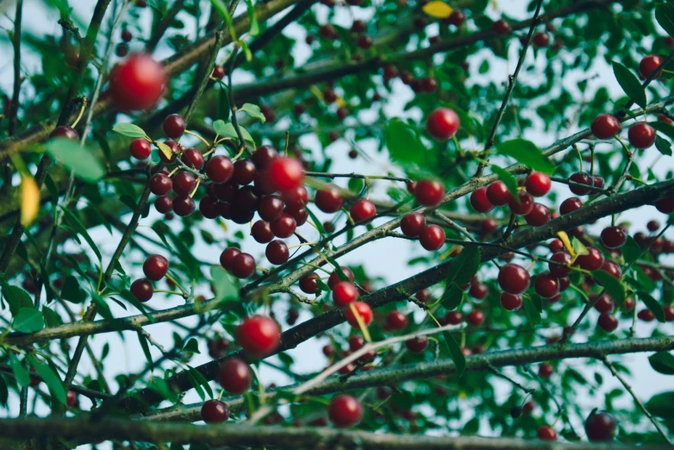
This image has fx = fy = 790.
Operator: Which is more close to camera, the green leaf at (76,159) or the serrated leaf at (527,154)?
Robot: The green leaf is in front.
